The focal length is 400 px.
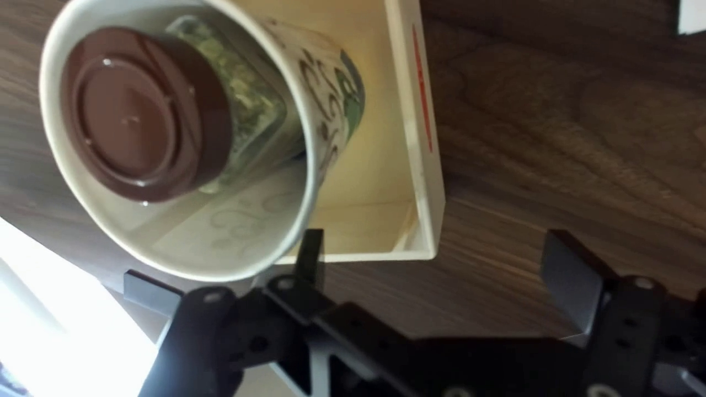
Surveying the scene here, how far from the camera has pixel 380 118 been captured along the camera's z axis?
0.695 feet

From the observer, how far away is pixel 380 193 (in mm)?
226

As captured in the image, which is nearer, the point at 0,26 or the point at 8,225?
the point at 0,26

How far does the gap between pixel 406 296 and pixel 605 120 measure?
0.478ft

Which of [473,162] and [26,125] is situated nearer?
[473,162]

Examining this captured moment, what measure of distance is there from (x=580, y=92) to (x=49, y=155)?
1.102 ft

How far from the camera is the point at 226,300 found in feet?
0.350

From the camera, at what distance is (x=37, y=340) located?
28.42 inches

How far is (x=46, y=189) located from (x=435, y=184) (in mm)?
289

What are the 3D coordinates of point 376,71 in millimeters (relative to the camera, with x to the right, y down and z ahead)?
(10, -65, 204)

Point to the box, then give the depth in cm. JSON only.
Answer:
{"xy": [369, 171], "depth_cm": 22.3}

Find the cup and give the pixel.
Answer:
(253, 215)

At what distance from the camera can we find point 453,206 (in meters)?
0.225

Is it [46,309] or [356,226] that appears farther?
[46,309]

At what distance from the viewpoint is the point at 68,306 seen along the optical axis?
0.662m

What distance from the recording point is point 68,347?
0.703 meters

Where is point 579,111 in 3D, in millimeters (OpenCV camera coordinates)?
(106, -42, 191)

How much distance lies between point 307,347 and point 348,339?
20 mm

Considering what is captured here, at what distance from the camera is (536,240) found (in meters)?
0.220
